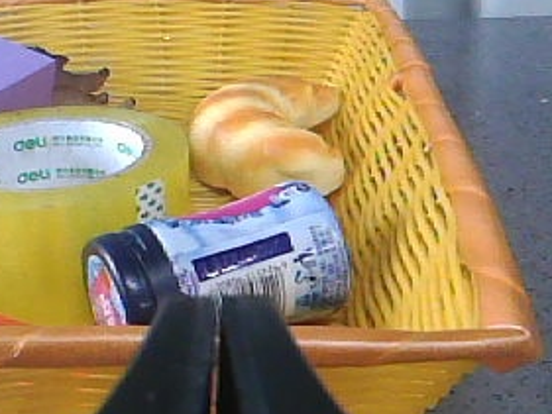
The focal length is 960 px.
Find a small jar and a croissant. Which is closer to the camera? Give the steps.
Small jar: pixel (272, 246), depth ≈ 32.3 cm
Croissant: pixel (250, 134), depth ≈ 42.8 cm
Comparison: 32.3 < 42.8
Closer to the camera: small jar
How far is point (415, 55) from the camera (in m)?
0.441
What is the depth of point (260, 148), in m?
0.421
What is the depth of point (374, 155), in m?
0.412
